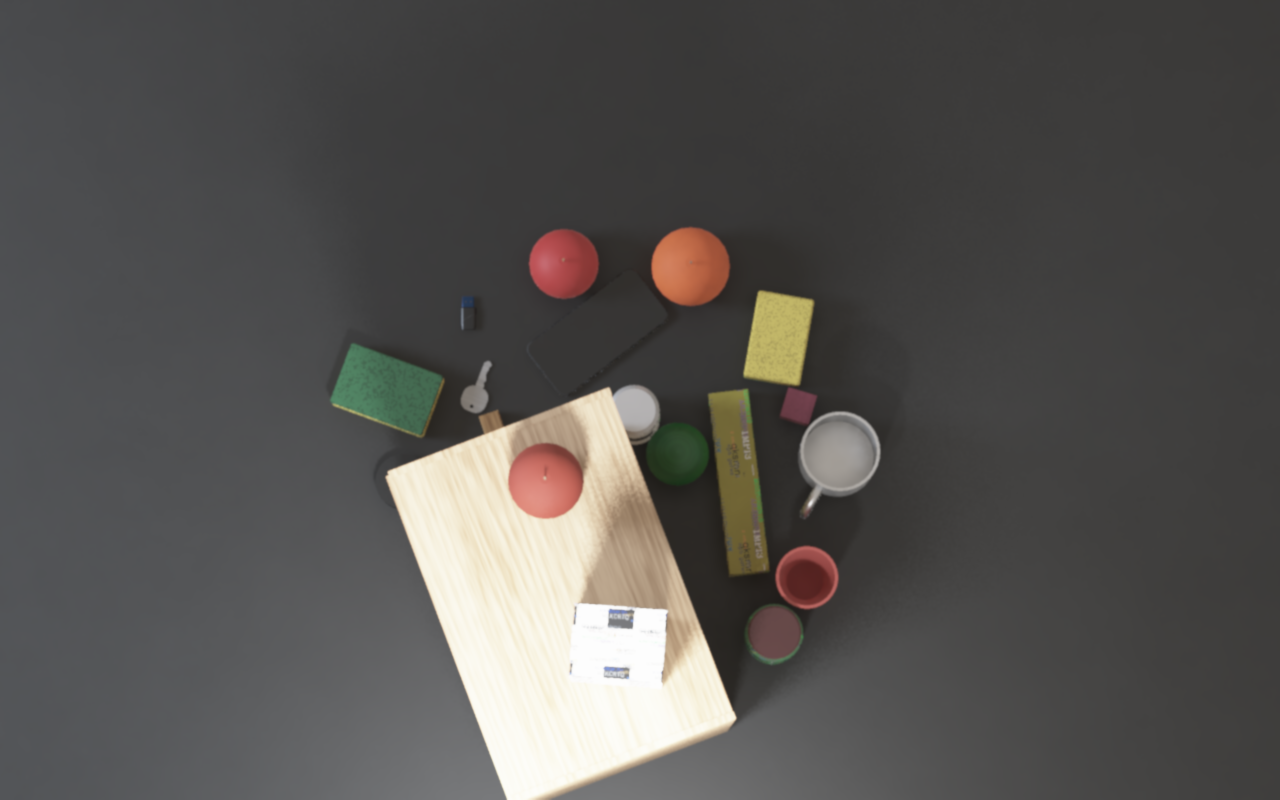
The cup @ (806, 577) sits 5.72 m from the camera.
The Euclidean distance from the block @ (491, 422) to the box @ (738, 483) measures 0.27 m.
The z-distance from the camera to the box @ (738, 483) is 5.69 m.
